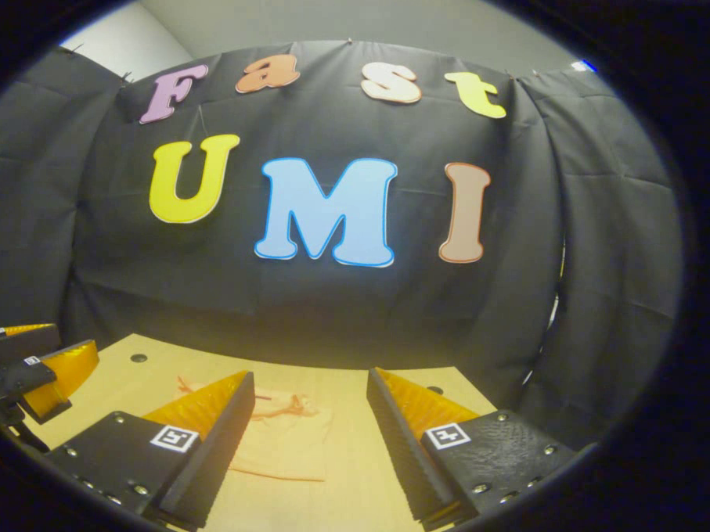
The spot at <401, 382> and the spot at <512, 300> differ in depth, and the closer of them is the spot at <401, 382>.
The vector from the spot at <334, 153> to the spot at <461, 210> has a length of 37.7 cm.
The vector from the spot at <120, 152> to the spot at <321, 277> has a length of 93.8 cm.
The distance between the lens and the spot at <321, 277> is 62.1 cm.
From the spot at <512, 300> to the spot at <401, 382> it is 69.9 cm.
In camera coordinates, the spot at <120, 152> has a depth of 52.3 cm.
